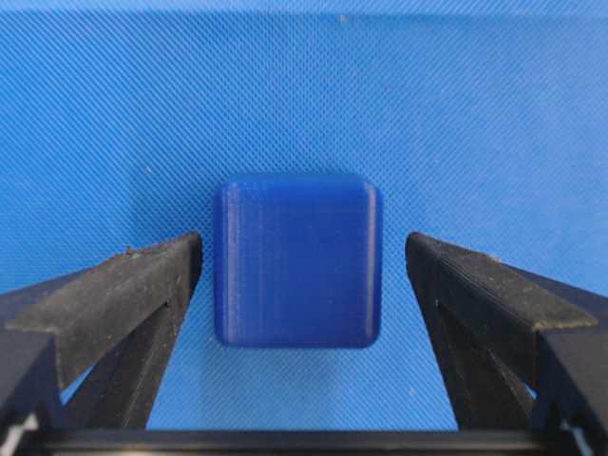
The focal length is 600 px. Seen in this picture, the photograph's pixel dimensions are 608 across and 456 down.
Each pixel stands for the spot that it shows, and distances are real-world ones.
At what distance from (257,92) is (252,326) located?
0.230 ft

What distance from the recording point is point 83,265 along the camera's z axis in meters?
0.18

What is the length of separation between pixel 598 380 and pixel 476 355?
4.6 cm

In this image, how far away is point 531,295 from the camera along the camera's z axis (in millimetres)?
107

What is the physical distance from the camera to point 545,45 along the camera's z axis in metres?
0.17

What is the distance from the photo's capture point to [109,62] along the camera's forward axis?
0.565 ft

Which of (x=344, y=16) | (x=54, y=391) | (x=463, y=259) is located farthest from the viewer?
(x=344, y=16)

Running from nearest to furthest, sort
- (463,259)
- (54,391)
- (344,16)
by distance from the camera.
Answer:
(54,391)
(463,259)
(344,16)

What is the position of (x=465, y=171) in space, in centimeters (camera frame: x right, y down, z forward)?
(5.1, -1.6, 17.9)

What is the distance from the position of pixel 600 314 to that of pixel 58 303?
0.09 m

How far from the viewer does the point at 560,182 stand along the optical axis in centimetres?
18.0

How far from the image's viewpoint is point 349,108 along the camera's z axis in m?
0.18

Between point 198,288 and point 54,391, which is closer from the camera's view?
point 54,391

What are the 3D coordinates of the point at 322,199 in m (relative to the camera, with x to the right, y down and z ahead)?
(0.007, -0.006, 0.140)

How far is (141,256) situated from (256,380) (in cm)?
6.7

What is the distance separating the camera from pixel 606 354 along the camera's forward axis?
8.8 cm

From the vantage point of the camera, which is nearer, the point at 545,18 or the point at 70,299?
the point at 70,299

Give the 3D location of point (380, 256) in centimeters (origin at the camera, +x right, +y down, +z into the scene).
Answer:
(2.1, 0.8, 14.4)

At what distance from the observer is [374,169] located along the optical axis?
0.583ft

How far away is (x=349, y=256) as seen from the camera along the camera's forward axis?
0.461 feet

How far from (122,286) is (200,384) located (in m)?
0.08
